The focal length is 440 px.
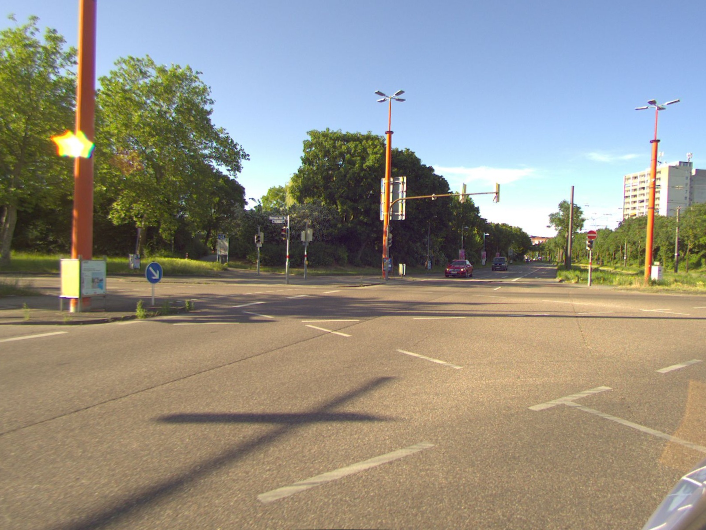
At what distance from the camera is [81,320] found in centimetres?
939

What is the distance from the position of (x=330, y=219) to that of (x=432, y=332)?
109 feet

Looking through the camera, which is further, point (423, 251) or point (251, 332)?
point (423, 251)

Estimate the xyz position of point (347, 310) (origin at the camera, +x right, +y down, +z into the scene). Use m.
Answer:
(-0.15, 1.21, 12.09)

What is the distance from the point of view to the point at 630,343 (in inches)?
318

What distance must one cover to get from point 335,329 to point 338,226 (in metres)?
30.9

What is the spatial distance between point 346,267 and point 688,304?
26.9 m

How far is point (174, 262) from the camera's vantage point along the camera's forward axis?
34.4 metres

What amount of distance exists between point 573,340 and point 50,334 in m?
9.58

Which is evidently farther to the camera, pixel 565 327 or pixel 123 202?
pixel 123 202

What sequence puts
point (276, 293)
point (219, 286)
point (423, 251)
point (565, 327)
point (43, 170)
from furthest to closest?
point (423, 251) → point (43, 170) → point (219, 286) → point (276, 293) → point (565, 327)

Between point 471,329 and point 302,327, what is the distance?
11.8ft

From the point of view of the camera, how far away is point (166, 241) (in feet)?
134

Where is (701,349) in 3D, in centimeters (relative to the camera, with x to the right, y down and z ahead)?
(597, 139, 764)

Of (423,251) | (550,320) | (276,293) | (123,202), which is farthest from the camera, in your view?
(423,251)

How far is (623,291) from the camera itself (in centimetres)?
2184

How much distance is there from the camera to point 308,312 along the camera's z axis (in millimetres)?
11514

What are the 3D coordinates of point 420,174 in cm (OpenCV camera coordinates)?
(709, -918, 4629)

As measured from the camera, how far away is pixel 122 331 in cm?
832

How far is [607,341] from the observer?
8.24 meters

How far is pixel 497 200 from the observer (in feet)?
91.6

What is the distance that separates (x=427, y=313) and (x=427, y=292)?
701 centimetres

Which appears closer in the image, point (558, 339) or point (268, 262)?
point (558, 339)
